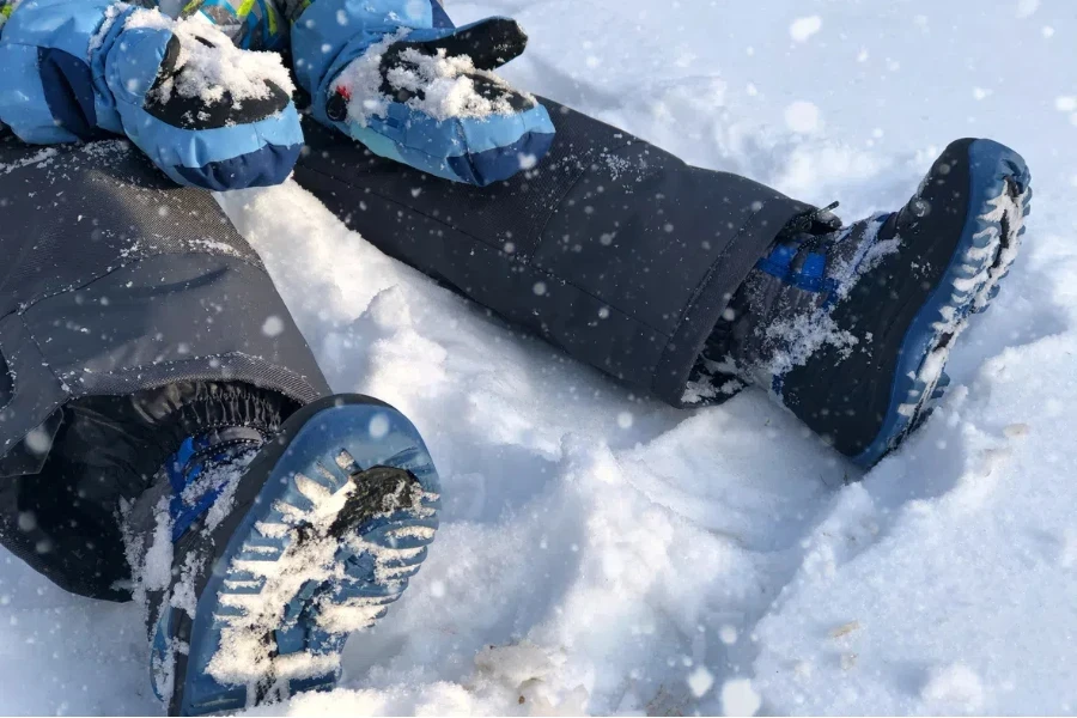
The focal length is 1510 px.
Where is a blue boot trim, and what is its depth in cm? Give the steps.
Location: (957, 288)
Edge pixels: (869, 466), (1017, 154)
Apparent size = √((1017 - 869)² + (466 - 154)²) = 345 px
Real size ≈ 20.0 cm
Distance = focal length × real size / apparent size = 1510 × 20.0 / 345 = 87.5 cm
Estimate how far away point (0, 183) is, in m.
0.863
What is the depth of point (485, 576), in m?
0.838
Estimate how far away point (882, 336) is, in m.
0.899
